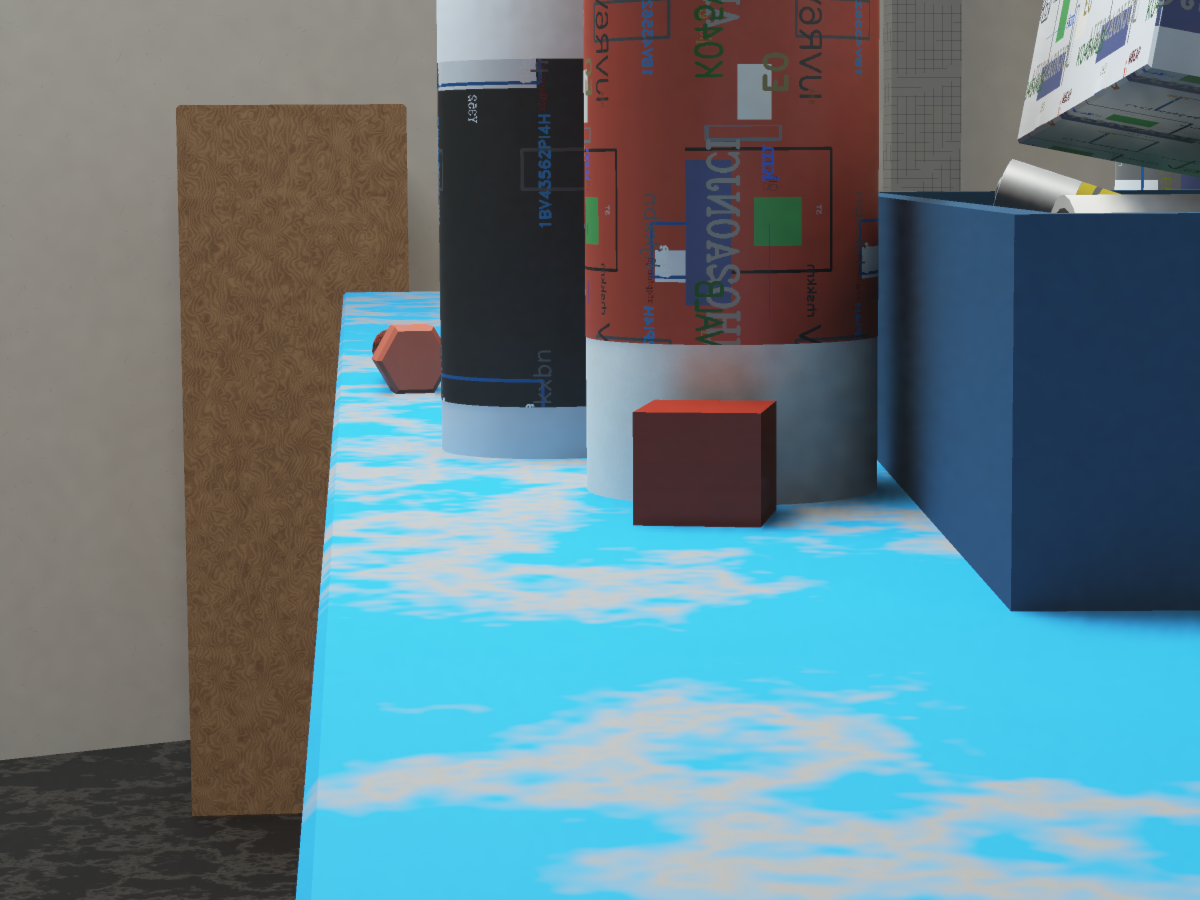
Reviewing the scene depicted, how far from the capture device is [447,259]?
80.1cm

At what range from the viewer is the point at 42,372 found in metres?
4.002

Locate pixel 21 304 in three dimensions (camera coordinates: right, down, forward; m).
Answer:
(-0.842, -0.212, 3.979)

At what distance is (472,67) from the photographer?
0.784m

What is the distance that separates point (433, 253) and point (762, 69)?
3624 mm

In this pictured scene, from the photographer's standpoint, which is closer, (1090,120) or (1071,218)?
(1071,218)

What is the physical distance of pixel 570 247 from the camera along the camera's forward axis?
2.570ft

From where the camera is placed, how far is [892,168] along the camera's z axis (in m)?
4.020

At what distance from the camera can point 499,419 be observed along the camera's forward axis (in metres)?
0.791

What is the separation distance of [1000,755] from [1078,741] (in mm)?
16

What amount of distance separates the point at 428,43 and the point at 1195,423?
3.794m

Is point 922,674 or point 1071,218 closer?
point 922,674

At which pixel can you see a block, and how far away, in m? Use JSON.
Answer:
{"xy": [704, 463], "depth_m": 0.639}

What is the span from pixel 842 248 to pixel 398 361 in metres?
0.356

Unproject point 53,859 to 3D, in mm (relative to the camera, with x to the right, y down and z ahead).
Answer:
(-689, 516, 3448)

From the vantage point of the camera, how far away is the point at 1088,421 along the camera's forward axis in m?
0.514

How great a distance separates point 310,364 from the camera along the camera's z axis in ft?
11.833

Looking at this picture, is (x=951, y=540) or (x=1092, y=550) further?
(x=951, y=540)
